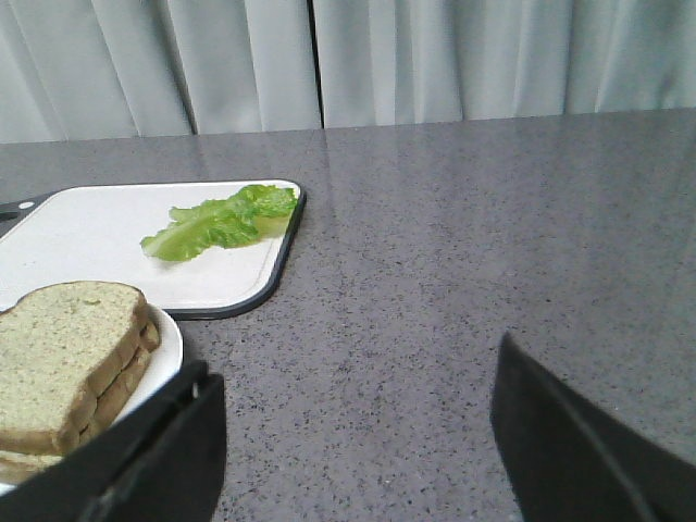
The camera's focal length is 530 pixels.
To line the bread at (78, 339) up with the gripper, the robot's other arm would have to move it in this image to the right.
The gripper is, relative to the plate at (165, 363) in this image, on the right.
